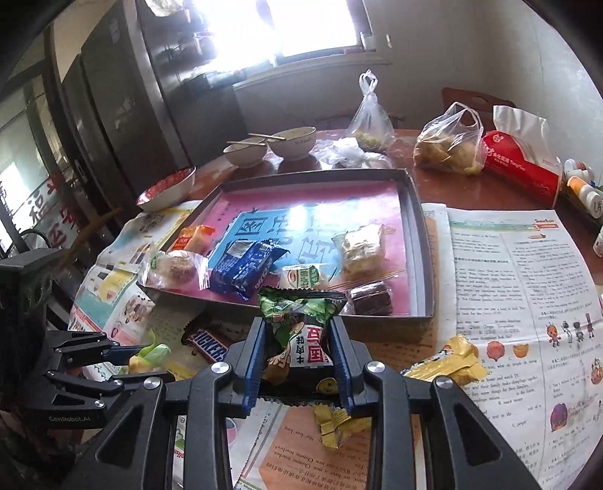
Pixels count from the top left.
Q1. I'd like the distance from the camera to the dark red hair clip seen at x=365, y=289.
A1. I don't see any dark red hair clip in this image.

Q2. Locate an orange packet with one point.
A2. x=194, y=235

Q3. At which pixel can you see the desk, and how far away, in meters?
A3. x=470, y=185, 0.289 m

